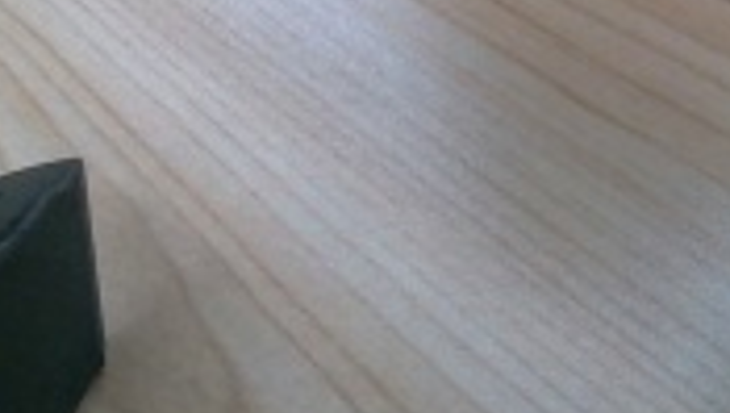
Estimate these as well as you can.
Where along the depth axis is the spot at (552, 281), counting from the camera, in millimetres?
I'd estimate 104 mm.

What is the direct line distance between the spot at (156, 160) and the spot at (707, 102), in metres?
Around 0.069 m, point to point.

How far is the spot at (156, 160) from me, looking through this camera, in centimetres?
I'd say 11.2 cm.

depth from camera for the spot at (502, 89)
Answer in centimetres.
About 11.4 cm.

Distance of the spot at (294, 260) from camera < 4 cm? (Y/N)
N

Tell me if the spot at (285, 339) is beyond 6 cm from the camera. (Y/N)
Y

